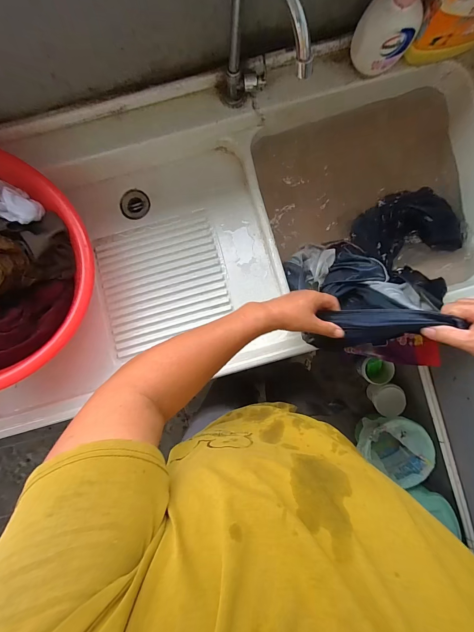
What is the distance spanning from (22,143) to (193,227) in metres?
0.356

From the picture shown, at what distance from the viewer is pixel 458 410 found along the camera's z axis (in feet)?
3.077

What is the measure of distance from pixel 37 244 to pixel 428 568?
2.243ft

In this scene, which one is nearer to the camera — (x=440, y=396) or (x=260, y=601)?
(x=260, y=601)

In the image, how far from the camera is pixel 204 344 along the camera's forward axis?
0.354 metres

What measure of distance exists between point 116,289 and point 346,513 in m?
0.575

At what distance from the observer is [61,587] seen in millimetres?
156

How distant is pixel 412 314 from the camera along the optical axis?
398 millimetres

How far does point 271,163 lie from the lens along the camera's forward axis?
68.0 centimetres

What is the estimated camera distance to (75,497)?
0.656 feet

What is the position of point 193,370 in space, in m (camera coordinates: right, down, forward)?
(-0.050, 0.065, 0.347)

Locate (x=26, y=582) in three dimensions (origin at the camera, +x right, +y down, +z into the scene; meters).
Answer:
(-0.111, 0.142, 0.156)

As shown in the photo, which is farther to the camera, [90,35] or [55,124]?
[55,124]

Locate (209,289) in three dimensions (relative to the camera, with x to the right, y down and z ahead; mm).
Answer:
(-57, -54, 640)

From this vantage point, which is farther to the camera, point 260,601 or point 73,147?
point 73,147

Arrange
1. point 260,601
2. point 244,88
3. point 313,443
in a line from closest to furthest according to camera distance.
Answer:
1. point 260,601
2. point 313,443
3. point 244,88

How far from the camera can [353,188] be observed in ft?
2.296

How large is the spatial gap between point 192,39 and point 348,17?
0.922ft

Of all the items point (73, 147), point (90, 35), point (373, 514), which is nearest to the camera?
point (373, 514)

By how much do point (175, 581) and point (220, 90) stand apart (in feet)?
2.367

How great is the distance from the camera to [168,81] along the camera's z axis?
0.578 m

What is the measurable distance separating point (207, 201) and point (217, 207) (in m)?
0.026

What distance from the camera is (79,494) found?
20.2cm
